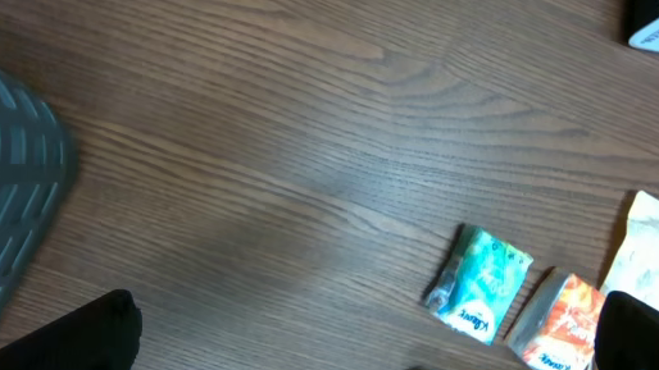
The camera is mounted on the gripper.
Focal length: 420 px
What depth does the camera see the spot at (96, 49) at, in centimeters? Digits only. 30.4
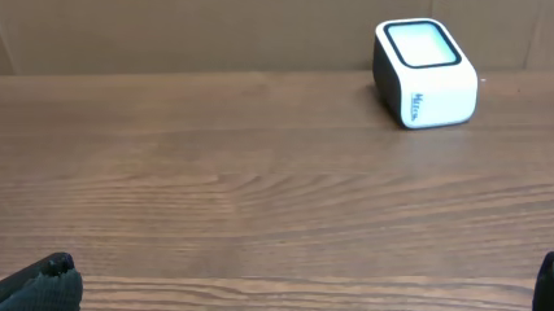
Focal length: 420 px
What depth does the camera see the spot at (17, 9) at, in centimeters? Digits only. 64.7
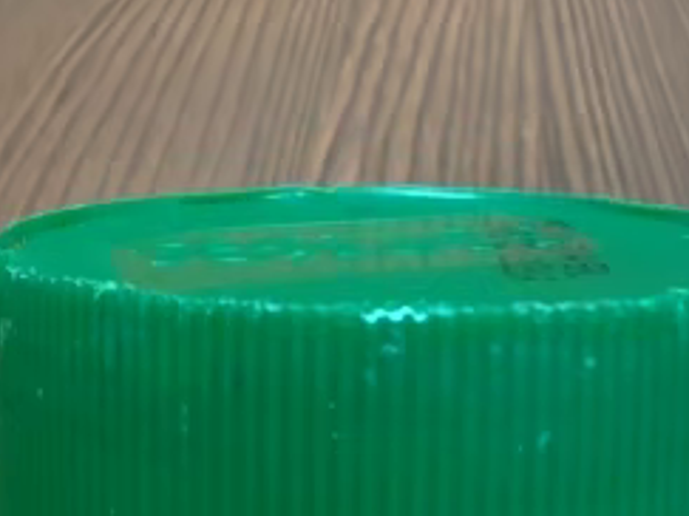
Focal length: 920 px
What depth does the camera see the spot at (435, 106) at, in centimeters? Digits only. 31.3
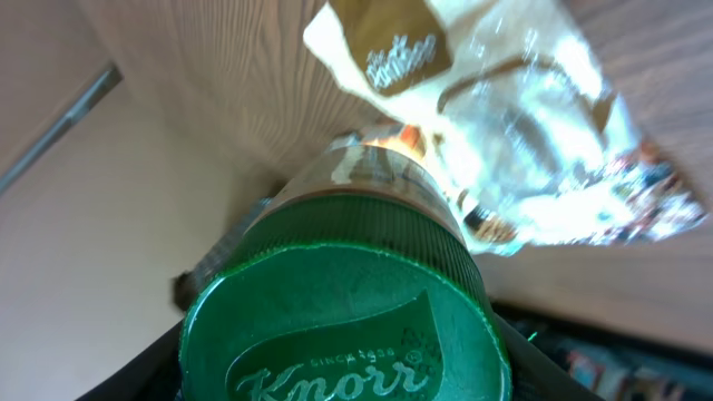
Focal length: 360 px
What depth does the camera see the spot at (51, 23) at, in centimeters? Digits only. 54.0
